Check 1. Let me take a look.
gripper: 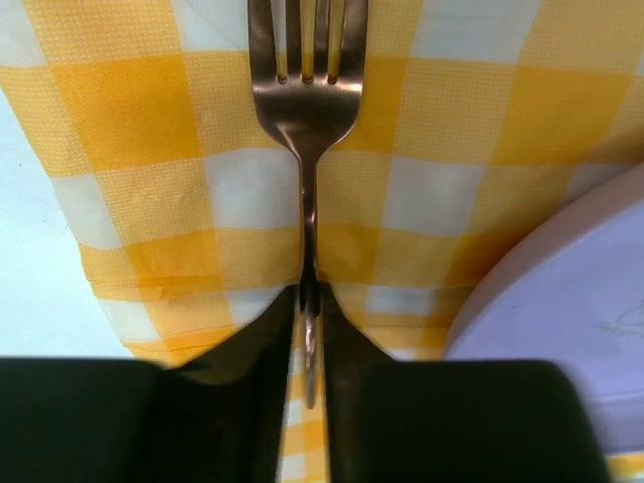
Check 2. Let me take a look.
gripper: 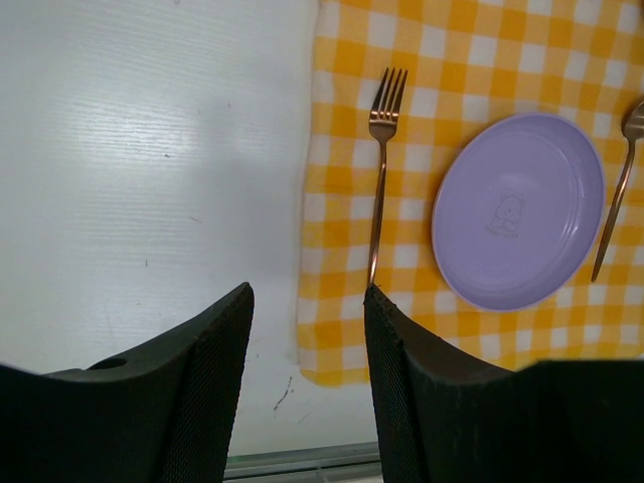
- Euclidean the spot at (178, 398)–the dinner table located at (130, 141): 29 cm
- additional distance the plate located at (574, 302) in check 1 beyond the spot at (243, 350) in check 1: 6 cm
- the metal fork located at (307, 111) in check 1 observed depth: 10 cm
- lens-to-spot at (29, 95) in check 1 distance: 9 cm
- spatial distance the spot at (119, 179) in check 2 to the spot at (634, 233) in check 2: 55 cm
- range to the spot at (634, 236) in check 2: 46 cm
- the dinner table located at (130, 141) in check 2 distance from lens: 31 cm
